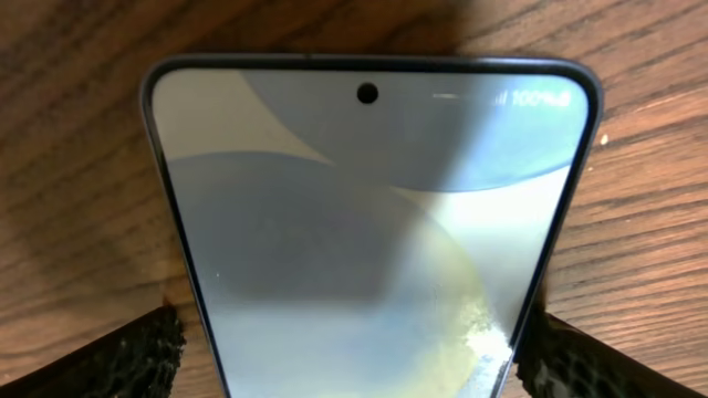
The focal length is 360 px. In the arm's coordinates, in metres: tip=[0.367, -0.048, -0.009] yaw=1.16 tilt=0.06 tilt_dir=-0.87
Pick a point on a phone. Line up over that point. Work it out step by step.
Phone: at (370, 175)
Going straight down, the gripper lands at: (350, 326)
Offset right in the picture ≈ 0.004 m
Offset up in the picture ≈ 0.045 m
Picture right, in the arm's axes = (cos(yaw), sin(yaw)) = (cos(1.16), sin(1.16)) = (0.399, 0.917)
Picture up, in the arm's axes = (-sin(yaw), cos(yaw)) = (-0.917, 0.399)
Move = offset right × picture right + offset up × picture up = 0.004 × (0.399, 0.917) + 0.045 × (-0.917, 0.399) = (-0.040, 0.022) m
New position = tip + move = (0.367, -0.048) + (-0.040, 0.022) = (0.327, -0.026) m
Length of the move = √((-0.040)² + 0.022²) = 0.046 m
Lined up already (within 0.02 m)? 0.046 ≥ 0.02, so no
